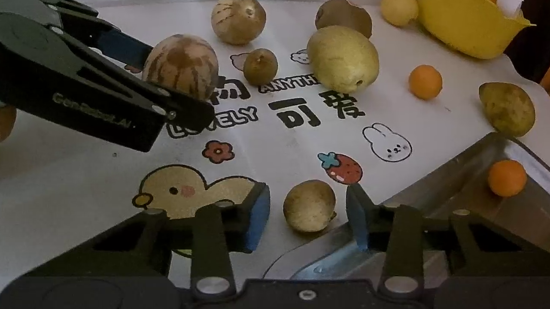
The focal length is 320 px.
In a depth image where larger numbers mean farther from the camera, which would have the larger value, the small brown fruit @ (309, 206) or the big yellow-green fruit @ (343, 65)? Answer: The big yellow-green fruit
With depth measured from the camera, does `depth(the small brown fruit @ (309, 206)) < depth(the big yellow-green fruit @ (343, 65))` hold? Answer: Yes
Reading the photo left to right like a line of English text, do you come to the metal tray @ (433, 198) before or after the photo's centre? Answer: After
